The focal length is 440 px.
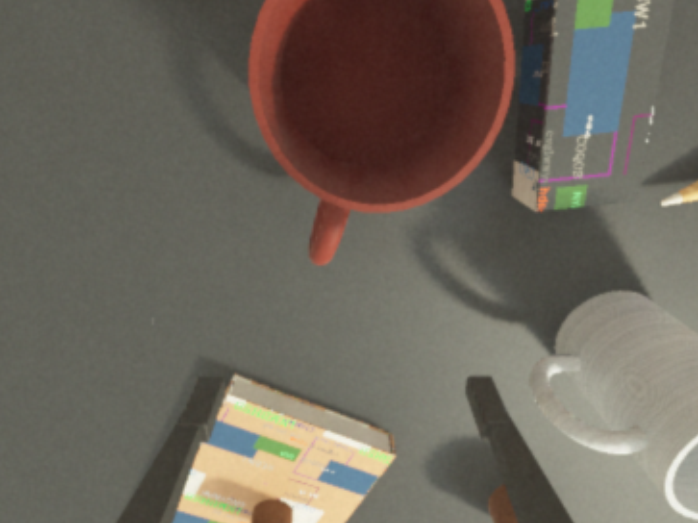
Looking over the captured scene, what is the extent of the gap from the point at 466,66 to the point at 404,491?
0.968 ft

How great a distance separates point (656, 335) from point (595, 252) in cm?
5.6

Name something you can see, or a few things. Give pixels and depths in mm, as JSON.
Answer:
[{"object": "mug", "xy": [379, 72], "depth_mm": 208}, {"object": "box", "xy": [595, 54], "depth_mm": 185}, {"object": "book", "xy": [272, 466], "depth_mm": 285}]

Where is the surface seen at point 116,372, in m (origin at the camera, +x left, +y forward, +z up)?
(0.146, 0.274, -0.070)

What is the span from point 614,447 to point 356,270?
15.2 centimetres

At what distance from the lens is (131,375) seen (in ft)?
0.904

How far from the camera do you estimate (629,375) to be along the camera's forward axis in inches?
8.57

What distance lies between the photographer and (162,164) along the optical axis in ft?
0.737

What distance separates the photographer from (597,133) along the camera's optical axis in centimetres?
19.8

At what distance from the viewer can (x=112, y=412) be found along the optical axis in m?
0.286

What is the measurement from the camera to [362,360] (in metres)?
0.279

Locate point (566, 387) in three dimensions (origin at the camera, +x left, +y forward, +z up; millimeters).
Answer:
(-148, 296, -86)

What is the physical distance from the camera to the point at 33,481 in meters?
0.307

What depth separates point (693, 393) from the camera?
0.191m
